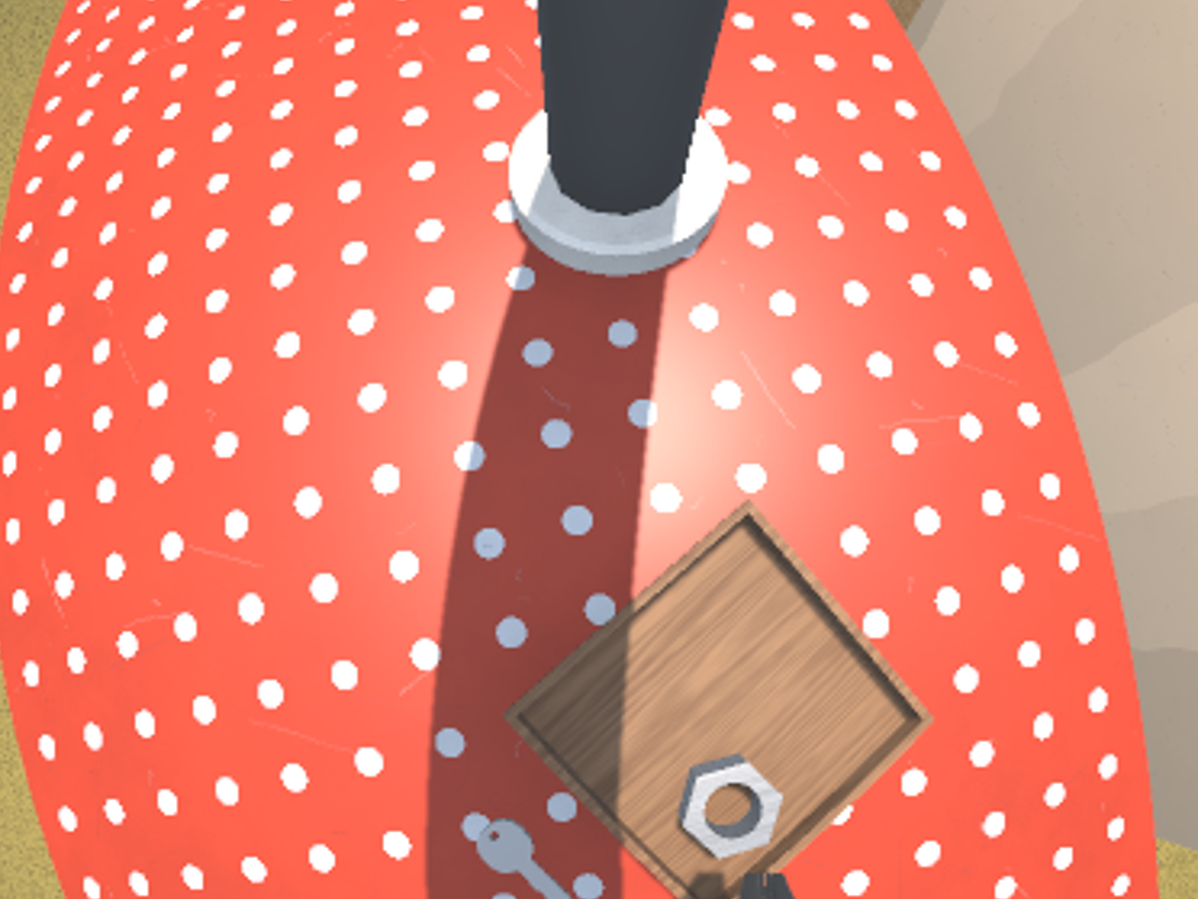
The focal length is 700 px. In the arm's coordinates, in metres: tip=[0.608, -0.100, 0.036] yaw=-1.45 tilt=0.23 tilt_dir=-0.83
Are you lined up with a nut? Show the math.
Nut: pixel (729, 832)
Spot straight below the gripper: (714, 811)
Offset right in the image ≈ 0.003 m
Offset up in the image ≈ -0.005 m
Image right, in the arm's axes = (cos(yaw), sin(yaw)) = (cos(-1.45), sin(-1.45)) = (0.121, -0.993)
Image up, in the arm's axes = (-sin(yaw), cos(yaw)) = (0.993, 0.121)
Move = offset right * image right + offset up * image up = 0.003 * (0.121, -0.993) + (-0.005) * (0.993, 0.121) = (-0.005, -0.004) m
Goal = tip + move = (0.608, -0.100) + (-0.005, -0.004) = (0.603, -0.104) m
Length of the move = sqrt((-0.005)^2 + (-0.004)^2) = 0.006 m
Lined up (within 0.02 m)? 0.006 < 0.02, so yes
